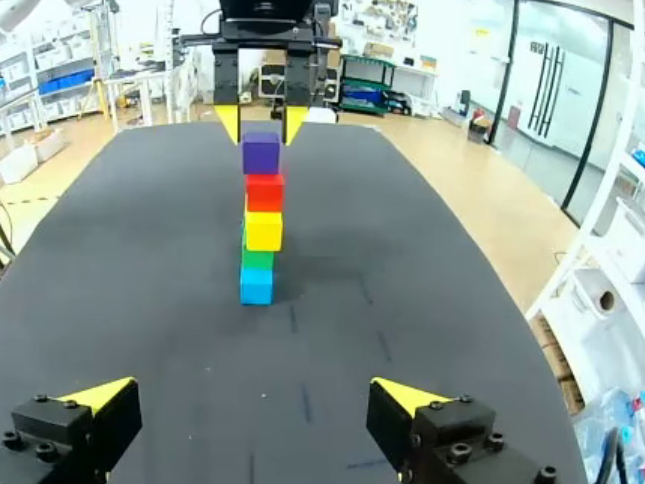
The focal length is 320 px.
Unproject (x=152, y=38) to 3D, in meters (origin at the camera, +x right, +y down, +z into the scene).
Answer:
(-1.106, -1.505, 1.682)

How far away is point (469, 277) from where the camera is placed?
15.38 inches

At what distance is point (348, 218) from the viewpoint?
0.449 meters

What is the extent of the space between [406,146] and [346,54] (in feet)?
6.022

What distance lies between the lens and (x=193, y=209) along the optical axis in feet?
1.370

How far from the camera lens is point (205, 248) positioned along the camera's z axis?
1.172 feet

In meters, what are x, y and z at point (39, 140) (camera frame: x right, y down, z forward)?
(-2.794, -1.165, 2.169)

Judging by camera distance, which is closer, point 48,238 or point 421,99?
point 48,238

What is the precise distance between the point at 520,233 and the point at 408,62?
11.517 ft

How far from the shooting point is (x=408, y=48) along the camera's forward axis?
4.253 m

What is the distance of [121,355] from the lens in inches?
8.95

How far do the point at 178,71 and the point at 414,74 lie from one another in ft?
12.435

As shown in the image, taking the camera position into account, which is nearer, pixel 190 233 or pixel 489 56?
pixel 190 233

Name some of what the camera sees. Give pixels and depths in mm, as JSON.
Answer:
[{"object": "small purple cube", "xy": [263, 151], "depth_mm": 251}]

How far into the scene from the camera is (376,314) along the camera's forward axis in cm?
31.7

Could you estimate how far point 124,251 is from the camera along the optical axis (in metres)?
0.332

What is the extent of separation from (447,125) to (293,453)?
5066 millimetres

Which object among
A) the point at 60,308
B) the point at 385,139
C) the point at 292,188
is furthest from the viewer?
the point at 385,139
